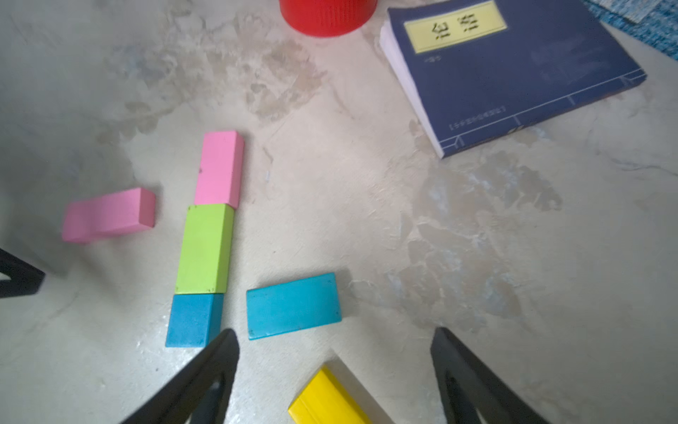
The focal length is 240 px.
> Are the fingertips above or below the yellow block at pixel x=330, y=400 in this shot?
above
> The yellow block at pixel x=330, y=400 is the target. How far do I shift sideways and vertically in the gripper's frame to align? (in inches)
left by 0.1 inches / down by 2.8 inches
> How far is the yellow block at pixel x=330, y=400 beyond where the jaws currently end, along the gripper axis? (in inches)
0.7 inches
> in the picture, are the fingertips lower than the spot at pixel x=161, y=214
yes
